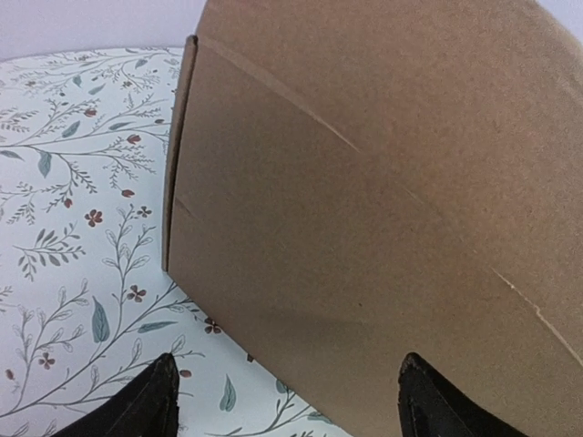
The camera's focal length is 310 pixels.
### Find the depth of the surface at (175, 106).
14.5 cm

### From where the camera stands, is the surface at (411, 367) or the surface at (371, 169) closer?
the surface at (411, 367)

### Between the surface at (411, 367) and the surface at (371, 169), what's the distance?
6.8 cm

### Estimate depth: the surface at (465, 124).
8.2 cm

